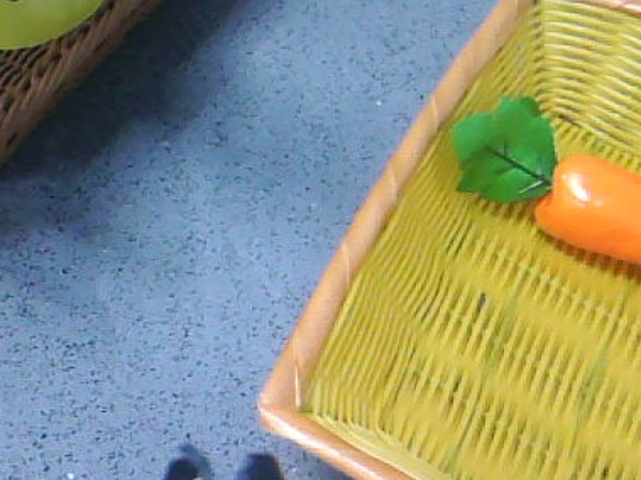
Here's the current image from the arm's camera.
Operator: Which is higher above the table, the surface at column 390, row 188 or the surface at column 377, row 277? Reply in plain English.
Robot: The surface at column 390, row 188 is higher.
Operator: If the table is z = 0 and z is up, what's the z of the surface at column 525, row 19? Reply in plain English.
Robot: It's 0.056 metres up.
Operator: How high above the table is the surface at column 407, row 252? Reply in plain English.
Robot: It's 0.041 metres up.
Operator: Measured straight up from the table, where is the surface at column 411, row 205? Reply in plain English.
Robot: Its height is 0.051 metres.
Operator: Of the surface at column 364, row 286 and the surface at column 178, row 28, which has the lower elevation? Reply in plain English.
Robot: The surface at column 178, row 28 is lower.
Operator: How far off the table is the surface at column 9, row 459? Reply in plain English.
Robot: It's 0.000 metres up.
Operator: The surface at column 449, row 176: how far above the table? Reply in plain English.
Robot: Its height is 0.040 metres.
